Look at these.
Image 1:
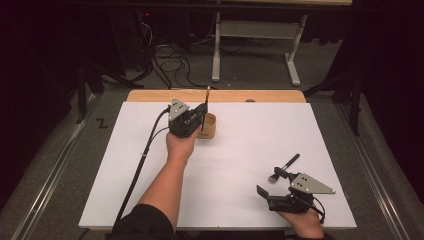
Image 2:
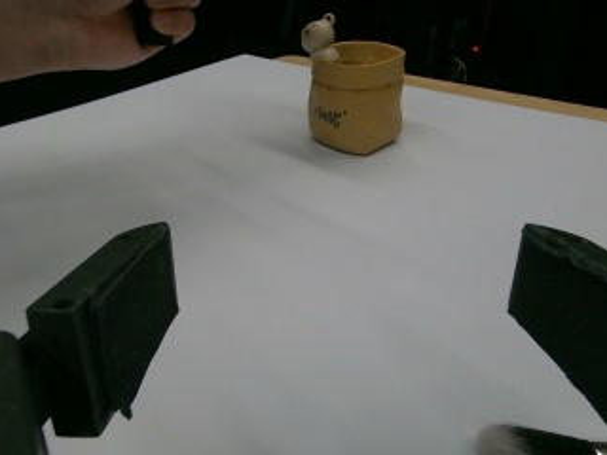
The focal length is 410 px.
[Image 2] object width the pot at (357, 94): 7.7 cm
